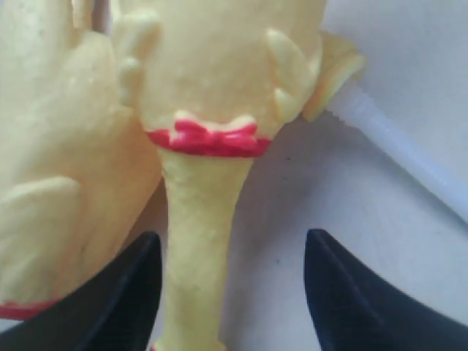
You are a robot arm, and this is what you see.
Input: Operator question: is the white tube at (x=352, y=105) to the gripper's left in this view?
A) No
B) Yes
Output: A)
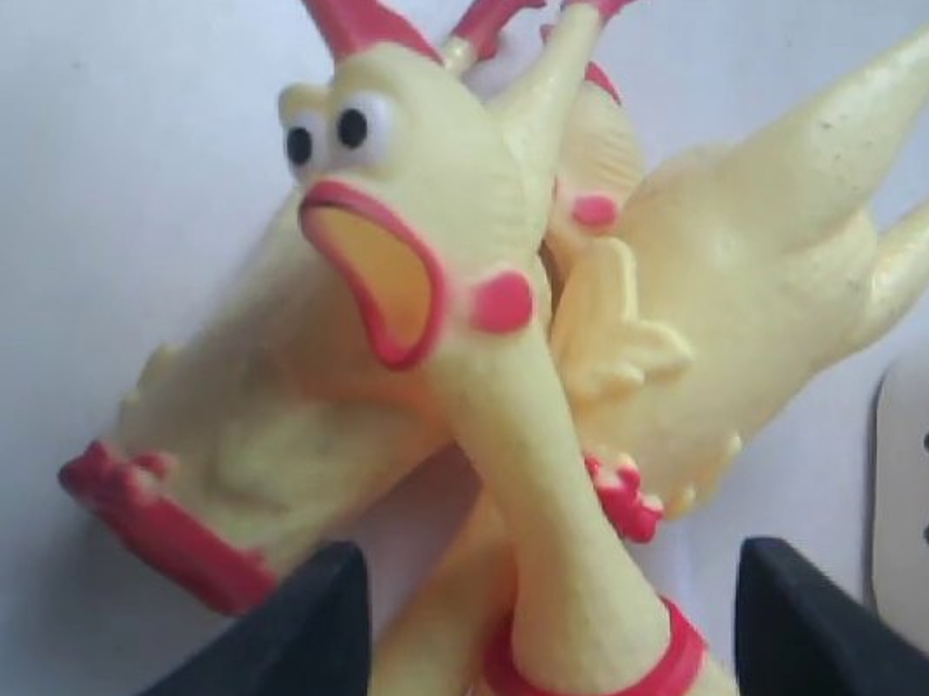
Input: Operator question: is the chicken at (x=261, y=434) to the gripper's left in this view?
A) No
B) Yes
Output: B)
